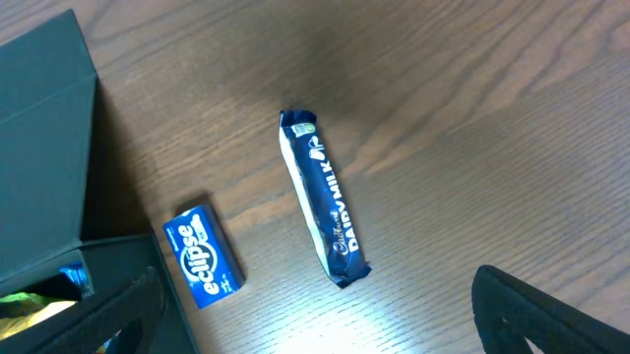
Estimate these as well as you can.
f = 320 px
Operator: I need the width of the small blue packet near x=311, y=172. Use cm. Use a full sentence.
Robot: The small blue packet near x=311, y=172 is roughly 3.5 cm across.
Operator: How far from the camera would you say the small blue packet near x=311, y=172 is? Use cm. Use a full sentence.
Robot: The distance between the lens and the small blue packet near x=311, y=172 is 25.2 cm.
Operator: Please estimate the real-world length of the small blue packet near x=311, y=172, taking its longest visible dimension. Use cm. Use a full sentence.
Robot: The length of the small blue packet near x=311, y=172 is about 14.5 cm.
